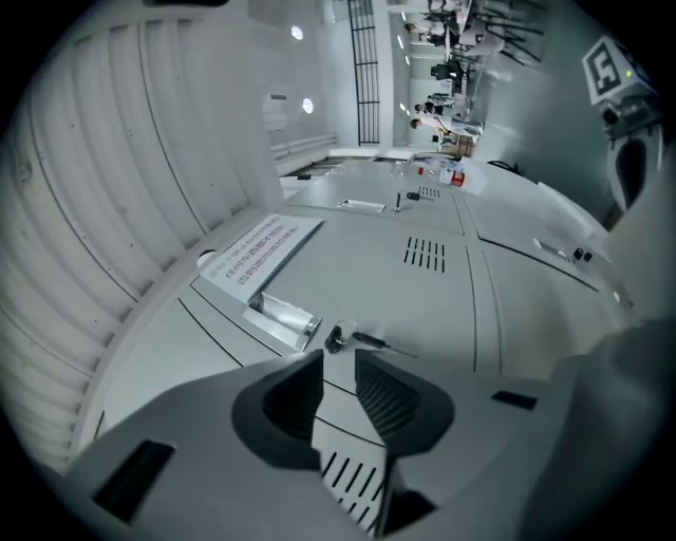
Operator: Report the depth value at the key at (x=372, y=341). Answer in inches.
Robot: 5.6 inches.
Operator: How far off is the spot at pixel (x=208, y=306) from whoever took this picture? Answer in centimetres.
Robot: 18.9 centimetres.
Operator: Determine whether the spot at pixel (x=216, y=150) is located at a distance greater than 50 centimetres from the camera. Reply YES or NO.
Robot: YES.
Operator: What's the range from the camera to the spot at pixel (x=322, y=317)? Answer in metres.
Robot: 0.168 metres.
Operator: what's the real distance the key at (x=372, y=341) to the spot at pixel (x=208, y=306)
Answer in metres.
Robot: 0.224 metres.
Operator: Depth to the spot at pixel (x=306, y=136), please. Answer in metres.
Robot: 4.187 metres.
